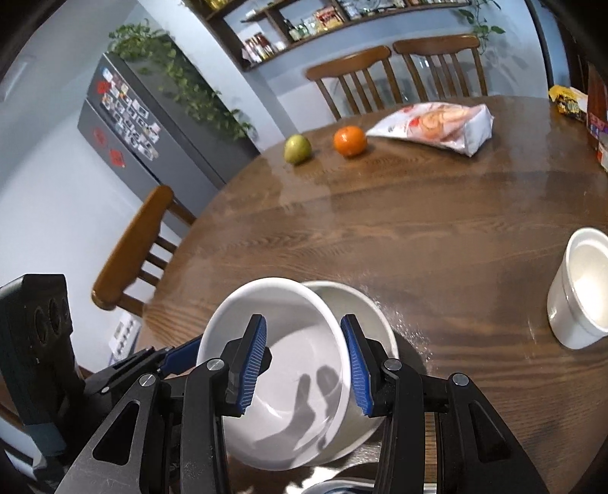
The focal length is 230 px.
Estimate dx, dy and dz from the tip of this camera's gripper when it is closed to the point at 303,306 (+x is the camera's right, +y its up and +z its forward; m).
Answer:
(0.000, 0.008, 0.015)

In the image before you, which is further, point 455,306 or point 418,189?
point 418,189

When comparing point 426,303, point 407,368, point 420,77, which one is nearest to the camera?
point 407,368

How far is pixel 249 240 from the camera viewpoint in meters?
0.39

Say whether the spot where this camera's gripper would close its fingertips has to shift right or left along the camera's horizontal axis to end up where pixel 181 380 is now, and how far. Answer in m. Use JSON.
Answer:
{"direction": "left", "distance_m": 0.046}

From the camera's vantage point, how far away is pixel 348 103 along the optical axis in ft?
3.52

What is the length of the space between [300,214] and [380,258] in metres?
0.16

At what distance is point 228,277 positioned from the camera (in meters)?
0.35

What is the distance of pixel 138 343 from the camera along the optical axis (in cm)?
38.9

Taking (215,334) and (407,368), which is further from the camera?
(215,334)

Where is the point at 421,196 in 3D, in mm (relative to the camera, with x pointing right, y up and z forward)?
(152, 80, 261)

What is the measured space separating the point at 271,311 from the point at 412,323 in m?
0.12

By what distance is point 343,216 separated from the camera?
31.0cm

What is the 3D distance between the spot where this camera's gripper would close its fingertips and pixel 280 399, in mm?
65

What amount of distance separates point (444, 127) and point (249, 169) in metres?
0.52

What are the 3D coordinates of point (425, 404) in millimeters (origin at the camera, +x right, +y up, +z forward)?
(43, -51, 62)

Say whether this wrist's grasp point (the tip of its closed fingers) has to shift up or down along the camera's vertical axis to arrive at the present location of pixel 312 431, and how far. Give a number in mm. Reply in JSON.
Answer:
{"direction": "down", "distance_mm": 67}

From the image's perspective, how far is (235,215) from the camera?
0.48 metres

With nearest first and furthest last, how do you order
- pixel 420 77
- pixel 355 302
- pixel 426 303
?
1. pixel 355 302
2. pixel 426 303
3. pixel 420 77

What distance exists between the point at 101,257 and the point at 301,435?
75.71 inches

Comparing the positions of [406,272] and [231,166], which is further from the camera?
[231,166]

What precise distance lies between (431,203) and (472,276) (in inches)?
4.34

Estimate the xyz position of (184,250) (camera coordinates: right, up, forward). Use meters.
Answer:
(-0.285, 0.024, 0.519)

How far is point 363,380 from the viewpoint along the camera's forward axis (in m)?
0.08

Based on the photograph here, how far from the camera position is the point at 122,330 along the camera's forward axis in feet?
4.18

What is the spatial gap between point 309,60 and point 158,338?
1.43 metres

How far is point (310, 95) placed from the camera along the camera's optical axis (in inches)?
45.72
